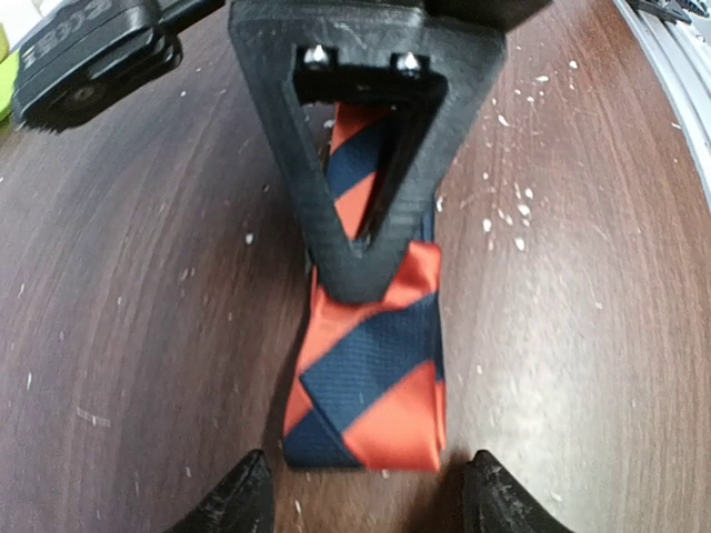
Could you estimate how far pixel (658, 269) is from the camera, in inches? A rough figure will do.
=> 5
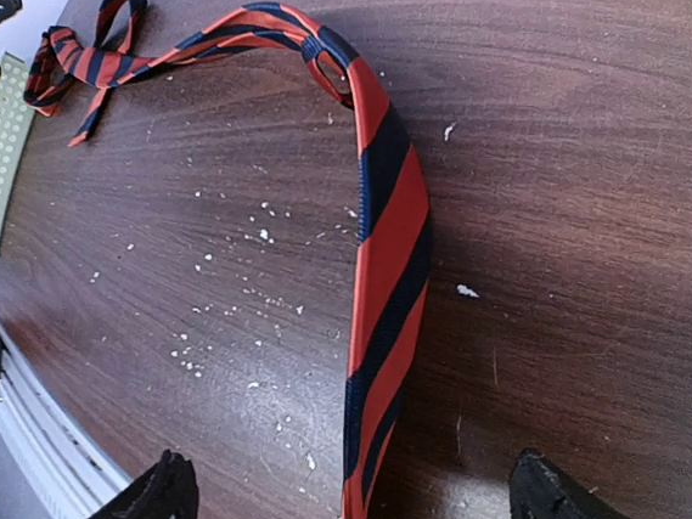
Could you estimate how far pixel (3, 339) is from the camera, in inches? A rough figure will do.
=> 15
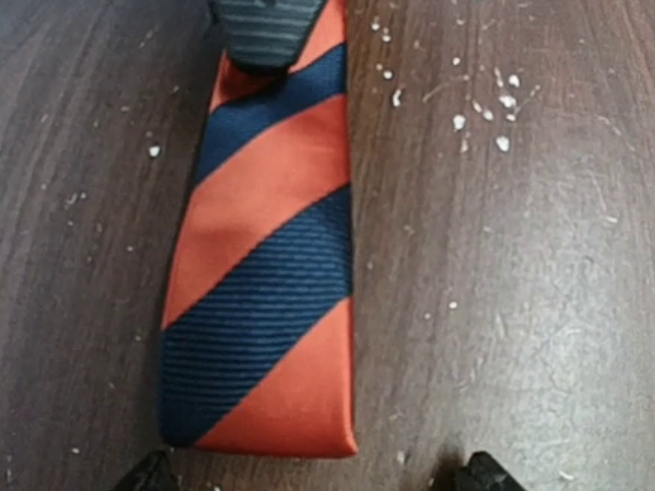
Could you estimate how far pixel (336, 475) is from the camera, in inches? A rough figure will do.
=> 4
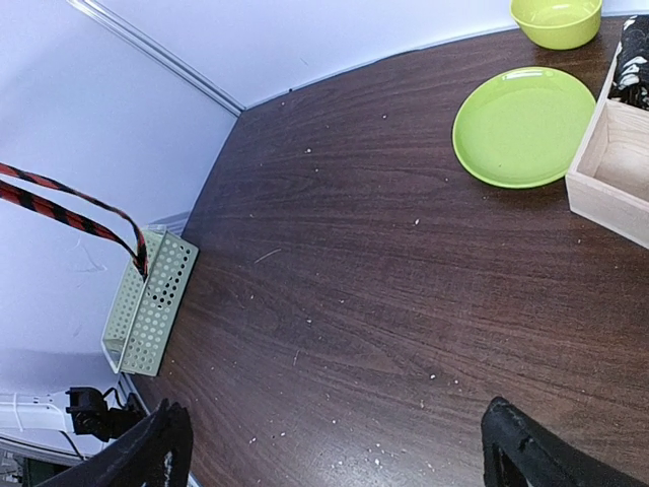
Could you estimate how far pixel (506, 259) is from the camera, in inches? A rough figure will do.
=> 10
